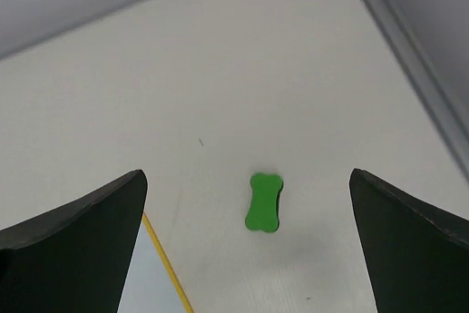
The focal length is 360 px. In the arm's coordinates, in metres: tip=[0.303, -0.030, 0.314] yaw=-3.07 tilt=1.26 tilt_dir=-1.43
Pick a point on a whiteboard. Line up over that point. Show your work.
Whiteboard: pixel (144, 306)
Spot straight below the gripper: (296, 241)
Error right in the image ≈ -0.193 m
Error up in the image ≈ -0.075 m
Image right, in the arm's axes = (cos(yaw), sin(yaw)) = (cos(-3.07), sin(-3.07)) = (-0.997, -0.072)
Image up, in the arm's axes = (-sin(yaw), cos(yaw)) = (0.072, -0.997)
Move = error right × image right + error up × image up = -0.193 × (-0.997, -0.072) + (-0.075) × (0.072, -0.997) = (0.187, 0.089) m
Goal = tip + move = (0.303, -0.030) + (0.187, 0.089) = (0.490, 0.059) m
Length of the move = √(0.187² + 0.089²) = 0.207 m
Lined up before moving (within 0.02 m)? 0.207 ≥ 0.02, so no
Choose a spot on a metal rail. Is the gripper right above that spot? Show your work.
Metal rail: pixel (430, 88)
Spot straight below the gripper: (296, 241)
Error right in the image ≈ 0.191 m
Error up in the image ≈ 0.200 m
Image right, in the arm's axes = (cos(yaw), sin(yaw)) = (cos(-3.07), sin(-3.07)) = (-0.997, -0.072)
Image up, in the arm's axes = (-sin(yaw), cos(yaw)) = (0.072, -0.997)
Move = error right × image right + error up × image up = 0.191 × (-0.997, -0.072) + 0.200 × (0.072, -0.997) = (-0.176, -0.213) m
Goal = tip + move = (0.303, -0.030) + (-0.176, -0.213) = (0.127, -0.243) m
Length of the move = √((-0.176)² + (-0.213)²) = 0.276 m
Lined up (within 0.02 m)? 0.276 ≥ 0.02, so no
